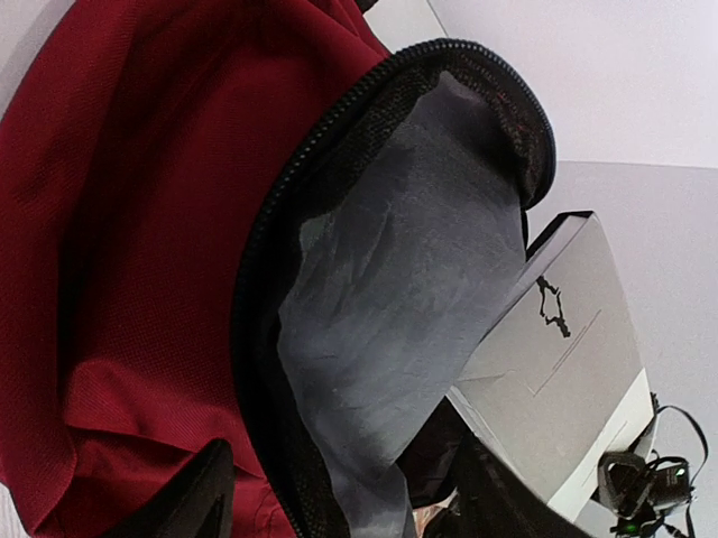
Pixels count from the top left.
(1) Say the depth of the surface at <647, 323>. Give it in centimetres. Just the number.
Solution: 62.0
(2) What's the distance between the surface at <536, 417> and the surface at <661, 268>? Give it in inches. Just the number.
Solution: 26.1
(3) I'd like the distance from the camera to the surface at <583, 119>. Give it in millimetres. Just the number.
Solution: 623
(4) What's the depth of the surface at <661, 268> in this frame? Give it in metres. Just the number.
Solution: 0.625
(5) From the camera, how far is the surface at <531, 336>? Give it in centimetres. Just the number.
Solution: 23.1
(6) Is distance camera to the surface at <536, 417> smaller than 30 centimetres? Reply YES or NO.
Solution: YES
